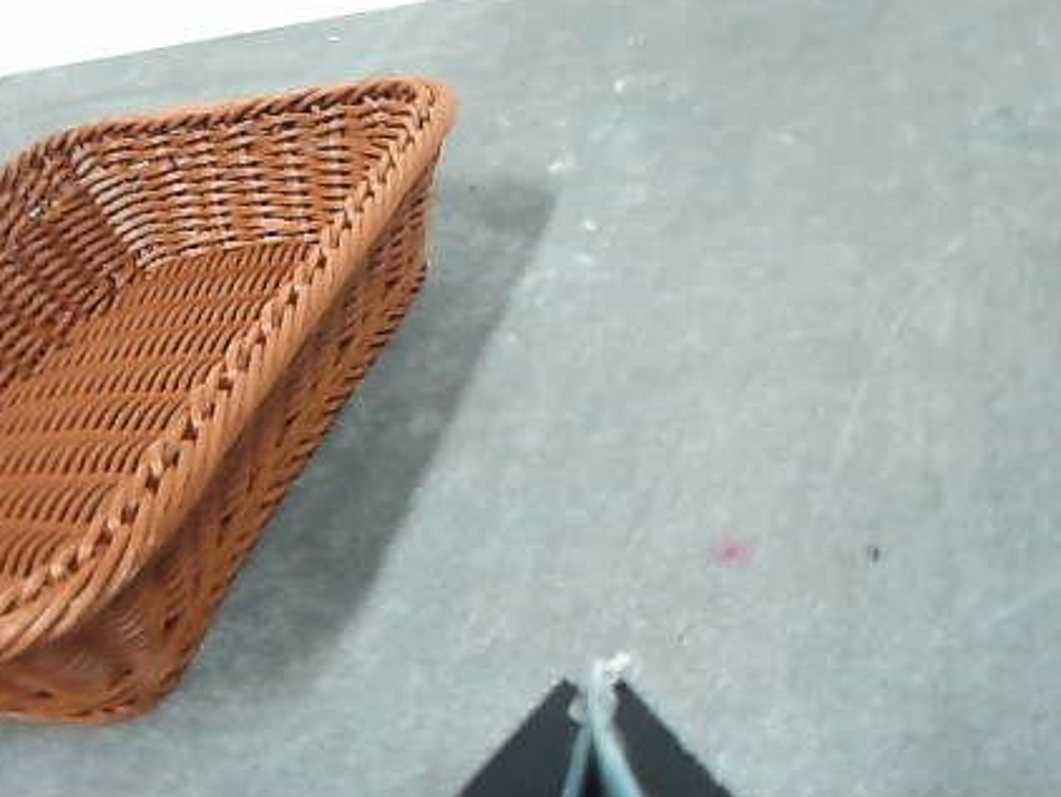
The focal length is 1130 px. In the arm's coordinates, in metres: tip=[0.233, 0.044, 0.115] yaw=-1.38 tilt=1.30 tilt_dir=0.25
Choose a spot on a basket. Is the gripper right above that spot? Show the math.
Basket: pixel (51, 423)
Going straight down, the gripper lands: below the picture
Gap right in the picture ≈ -0.218 m
Gap up in the picture ≈ 0.245 m
Picture right, in the arm's axes = (cos(yaw), sin(yaw)) = (cos(-1.38), sin(-1.38)) = (0.190, -0.982)
Picture up, in the arm's axes = (-sin(yaw), cos(yaw)) = (0.982, 0.190)
Move = gap right * picture right + gap up * picture up = -0.218 * (0.190, -0.982) + 0.245 * (0.982, 0.190) = (0.199, 0.261) m
New position = tip + move = (0.233, 0.044) + (0.199, 0.261) = (0.432, 0.305) m
Distance to move = sqrt(0.199^2 + 0.261^2) = 0.328 m
Lined up (within 0.02 m)? 0.328 >= 0.02, so no
